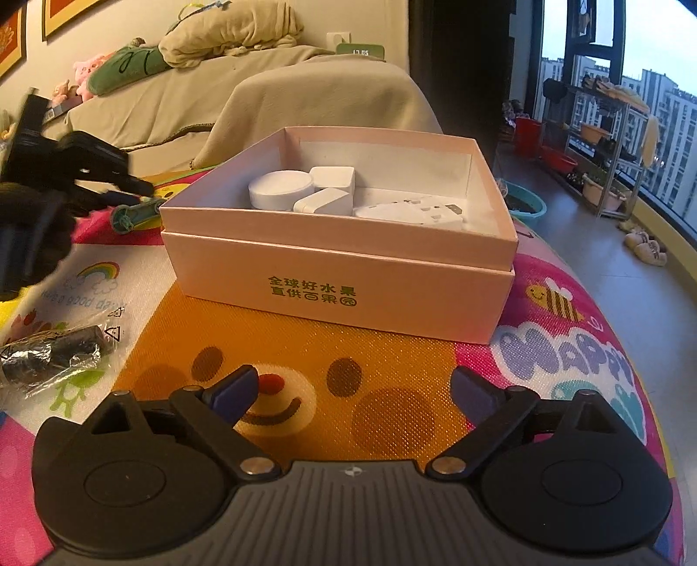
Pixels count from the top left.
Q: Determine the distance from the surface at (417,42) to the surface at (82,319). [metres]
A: 0.779 metres.
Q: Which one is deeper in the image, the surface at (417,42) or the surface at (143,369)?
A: The surface at (417,42).
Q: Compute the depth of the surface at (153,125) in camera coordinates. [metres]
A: 0.889 metres.
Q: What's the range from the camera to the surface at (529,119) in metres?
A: 2.175 metres.
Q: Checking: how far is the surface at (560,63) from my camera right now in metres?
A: 1.988 metres.
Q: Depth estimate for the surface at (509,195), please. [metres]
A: 1.345 metres.
